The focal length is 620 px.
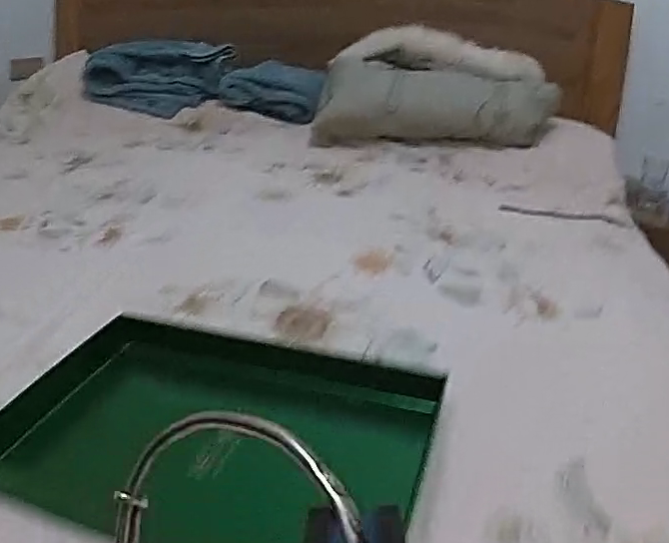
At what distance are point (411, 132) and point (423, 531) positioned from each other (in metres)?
1.11

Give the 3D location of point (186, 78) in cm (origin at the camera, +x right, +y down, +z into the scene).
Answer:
(-39.3, -52.4, 155.7)

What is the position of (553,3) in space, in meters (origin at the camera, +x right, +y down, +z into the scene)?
(0.620, -0.800, 1.590)

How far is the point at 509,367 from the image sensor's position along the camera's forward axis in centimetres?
54.9

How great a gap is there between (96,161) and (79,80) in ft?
1.84

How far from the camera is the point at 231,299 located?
2.099ft

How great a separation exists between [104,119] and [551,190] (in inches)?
44.06

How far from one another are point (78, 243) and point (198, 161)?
50.4 cm

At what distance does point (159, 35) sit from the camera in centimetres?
186.0

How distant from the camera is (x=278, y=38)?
70.55 inches

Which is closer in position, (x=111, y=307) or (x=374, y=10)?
(x=111, y=307)

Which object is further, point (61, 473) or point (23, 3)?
point (23, 3)

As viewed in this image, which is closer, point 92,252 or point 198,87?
point 92,252

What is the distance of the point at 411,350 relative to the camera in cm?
56.8

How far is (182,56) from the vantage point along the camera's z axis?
1562 mm

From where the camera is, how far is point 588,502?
0.37m

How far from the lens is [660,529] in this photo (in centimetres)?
34.9

